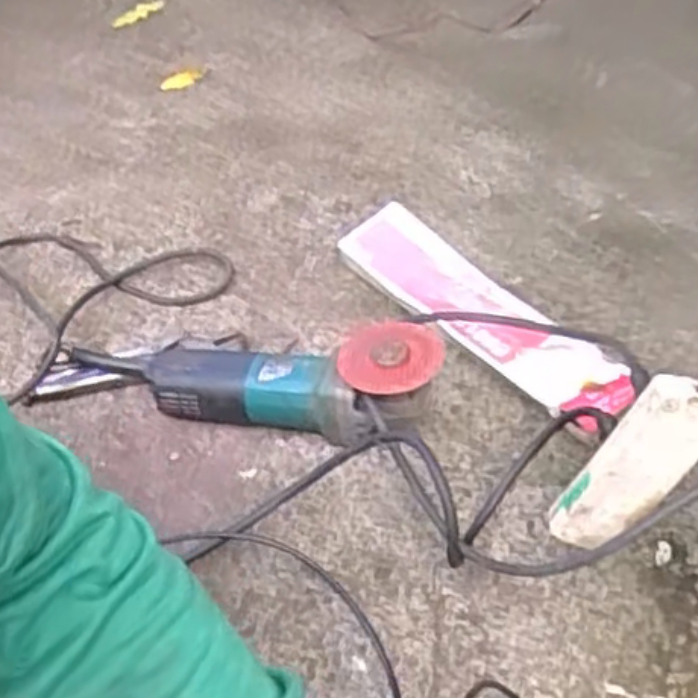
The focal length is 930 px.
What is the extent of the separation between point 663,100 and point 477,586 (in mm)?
719

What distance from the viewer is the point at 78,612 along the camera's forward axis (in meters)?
0.375

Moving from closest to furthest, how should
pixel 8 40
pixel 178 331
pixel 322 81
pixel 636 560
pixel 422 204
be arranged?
pixel 636 560
pixel 178 331
pixel 422 204
pixel 322 81
pixel 8 40

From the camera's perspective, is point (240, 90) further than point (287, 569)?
Yes

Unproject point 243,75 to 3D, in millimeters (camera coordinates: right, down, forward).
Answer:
(-152, -387, 1324)

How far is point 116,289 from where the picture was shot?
39.35 inches

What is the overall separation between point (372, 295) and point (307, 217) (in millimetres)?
161

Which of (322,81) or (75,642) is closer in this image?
(75,642)

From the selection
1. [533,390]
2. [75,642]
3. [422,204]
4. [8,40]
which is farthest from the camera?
[8,40]

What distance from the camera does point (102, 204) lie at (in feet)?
3.705

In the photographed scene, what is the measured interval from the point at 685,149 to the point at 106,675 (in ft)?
3.051

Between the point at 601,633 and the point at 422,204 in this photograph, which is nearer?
the point at 601,633

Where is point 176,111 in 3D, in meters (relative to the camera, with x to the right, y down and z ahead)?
(-0.241, -0.328, 1.285)

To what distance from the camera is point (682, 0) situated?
134.4 cm

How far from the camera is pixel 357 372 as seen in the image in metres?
0.757

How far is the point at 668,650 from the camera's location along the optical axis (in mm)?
659

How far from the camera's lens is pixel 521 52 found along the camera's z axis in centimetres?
125.6

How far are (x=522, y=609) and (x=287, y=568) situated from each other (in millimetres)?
180

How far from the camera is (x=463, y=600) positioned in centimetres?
69.7

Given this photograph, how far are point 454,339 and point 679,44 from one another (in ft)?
2.085

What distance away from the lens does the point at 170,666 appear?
386 millimetres

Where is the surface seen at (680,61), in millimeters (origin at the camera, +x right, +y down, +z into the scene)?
(411, -358, 1216)

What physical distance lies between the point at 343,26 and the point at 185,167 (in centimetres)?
40.5
